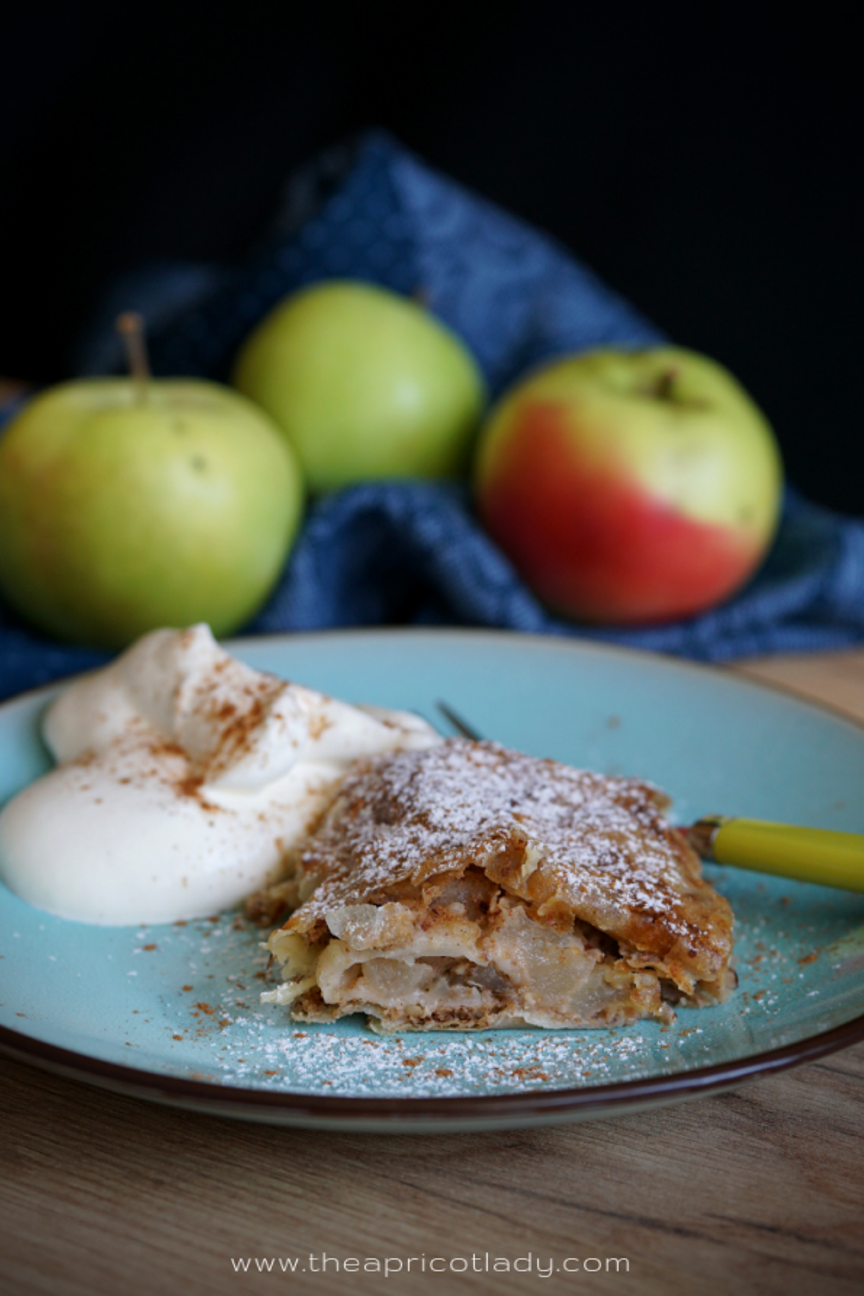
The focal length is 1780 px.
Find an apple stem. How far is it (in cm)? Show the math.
Position in the image: (135, 350)
Edges: (128, 311), (144, 403)
Span in pixels = √((144 − 128)² + (403 − 311)²) = 93 px
Physical span ≈ 2.3 cm
Distance = focal length × physical span / span in pixels = 1780 × 2.3 / 93 = 44.0 cm
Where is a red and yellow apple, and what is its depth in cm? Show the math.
Position in the image: (629, 484)
Edges: (475, 470), (777, 499)
Span in pixels = √((777 − 475)² + (499 − 470)²) = 303 px
Physical span ≈ 8.0 cm
Distance = focal length × physical span / span in pixels = 1780 × 8.0 / 303 = 47.0 cm
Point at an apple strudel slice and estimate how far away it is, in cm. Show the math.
Position in the image: (498, 901)
Edges: (298, 892), (729, 910)
Span in pixels = √((729 − 298)² + (910 − 892)²) = 431 px
Physical span ≈ 7.2 cm
Distance = focal length × physical span / span in pixels = 1780 × 7.2 / 431 = 29.7 cm
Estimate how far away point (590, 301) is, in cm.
56.5
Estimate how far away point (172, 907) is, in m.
0.32
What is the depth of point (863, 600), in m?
0.47
